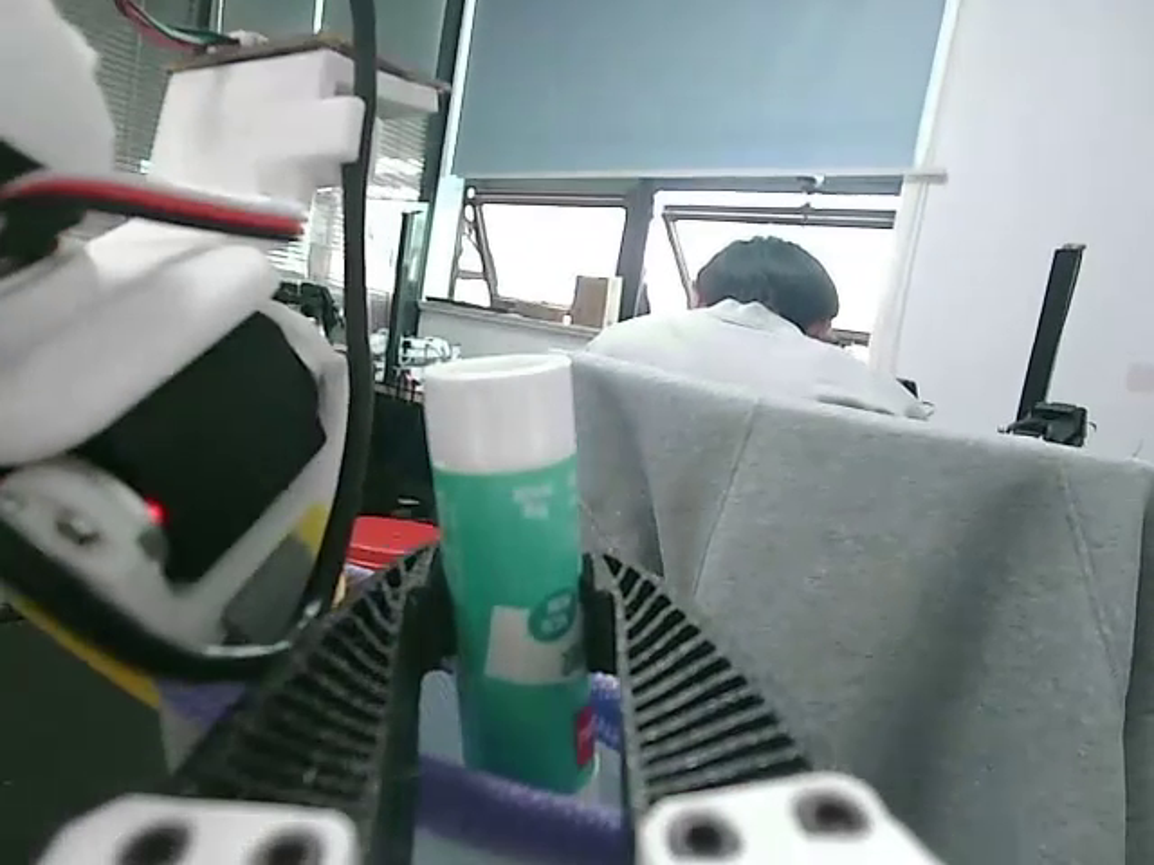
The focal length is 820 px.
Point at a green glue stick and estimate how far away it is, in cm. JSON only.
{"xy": [498, 413], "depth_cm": 11.6}
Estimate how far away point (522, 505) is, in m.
0.118
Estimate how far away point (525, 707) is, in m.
0.125
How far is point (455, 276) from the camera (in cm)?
275.1
